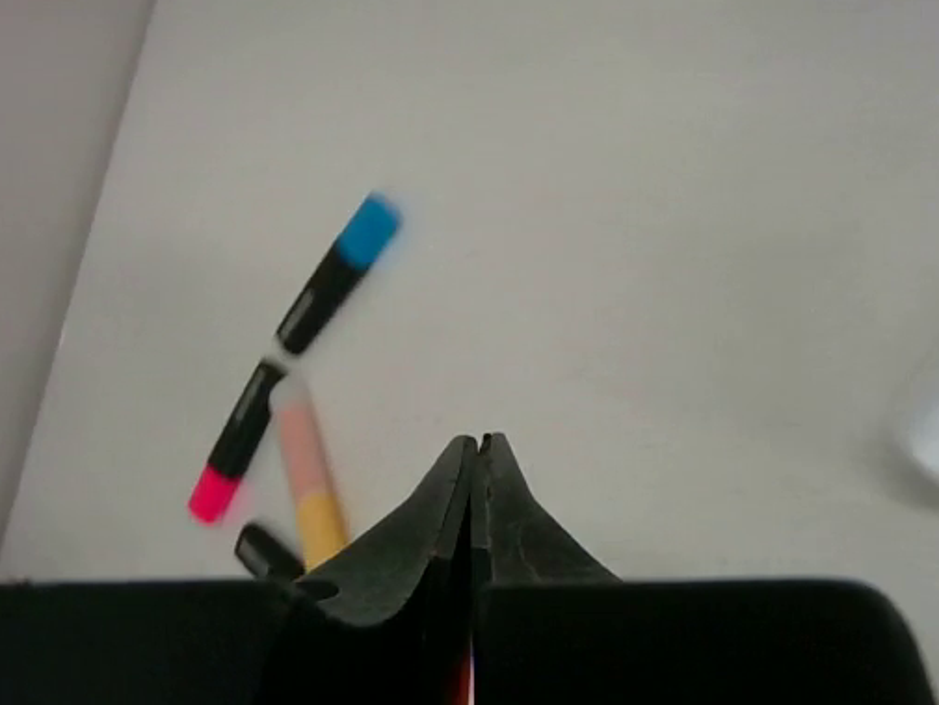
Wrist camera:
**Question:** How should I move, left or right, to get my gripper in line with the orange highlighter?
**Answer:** left

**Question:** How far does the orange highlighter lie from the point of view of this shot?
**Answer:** 373 mm

